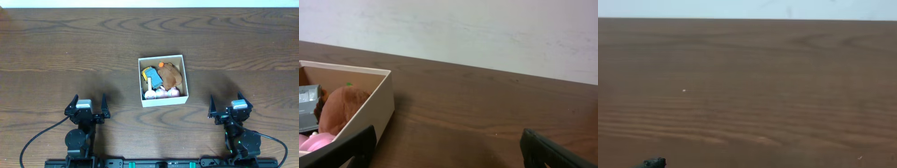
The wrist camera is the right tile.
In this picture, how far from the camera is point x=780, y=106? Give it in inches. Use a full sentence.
Point x=780, y=106 is at a depth of 14.7 inches.
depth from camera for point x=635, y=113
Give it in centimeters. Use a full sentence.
The depth of point x=635, y=113 is 39.7 centimeters.
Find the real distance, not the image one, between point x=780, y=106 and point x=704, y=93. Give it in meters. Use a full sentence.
The direct distance between point x=780, y=106 and point x=704, y=93 works out to 0.110 meters.
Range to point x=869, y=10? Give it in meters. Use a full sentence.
The range from the camera to point x=869, y=10 is 0.543 meters.
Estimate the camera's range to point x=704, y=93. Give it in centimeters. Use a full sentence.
Looking through the camera, point x=704, y=93 is about 41.6 centimeters away.
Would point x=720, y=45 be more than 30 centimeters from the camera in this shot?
yes
